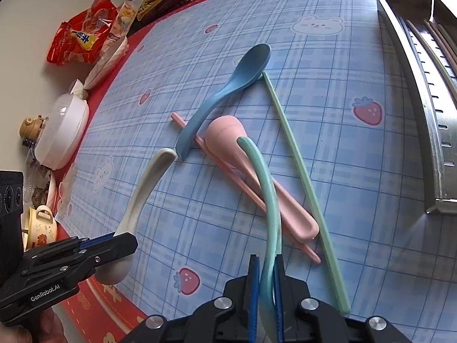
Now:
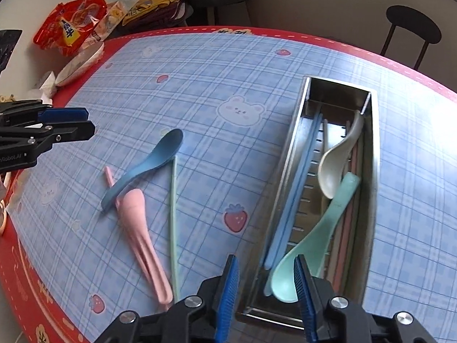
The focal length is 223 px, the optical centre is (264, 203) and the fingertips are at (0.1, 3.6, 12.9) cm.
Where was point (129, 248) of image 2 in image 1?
[228, 185]
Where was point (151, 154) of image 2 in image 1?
[231, 78]
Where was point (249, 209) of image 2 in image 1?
[378, 99]
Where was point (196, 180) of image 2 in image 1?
[301, 86]
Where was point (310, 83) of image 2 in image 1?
out of view
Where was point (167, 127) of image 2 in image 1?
[239, 55]
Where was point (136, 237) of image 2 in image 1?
[238, 162]
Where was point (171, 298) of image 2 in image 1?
[317, 227]
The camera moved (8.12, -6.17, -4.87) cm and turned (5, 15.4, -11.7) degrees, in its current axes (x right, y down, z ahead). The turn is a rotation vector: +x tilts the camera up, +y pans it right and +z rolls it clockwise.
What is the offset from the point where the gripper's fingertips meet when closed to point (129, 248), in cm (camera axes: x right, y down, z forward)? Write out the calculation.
Same point in image 1: (228, 185)
Lens distortion: too large to triangulate
Depth ~ 22.1 cm
Right of the camera ~ -15.8 cm
Down from the camera ~ 5.2 cm
Offset = (right, down, depth) - fingertips = (-15.8, 5.2, 22.1) - (0.1, 3.6, 12.9) = (-15.9, 1.6, 9.2) cm
Is that point where the fingertips would close? no
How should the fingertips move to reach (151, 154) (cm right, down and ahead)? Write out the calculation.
Same point in image 1: (231, 78)
Lens distortion: too large to triangulate
Depth ~ 24.9 cm
Right of the camera ~ -14.2 cm
Down from the camera ~ -6.2 cm
Offset = (right, down, depth) - fingertips = (-14.2, -6.2, 24.9) - (0.1, 3.6, 12.9) = (-14.3, -9.8, 12.0) cm
Is that point where the fingertips would close? no
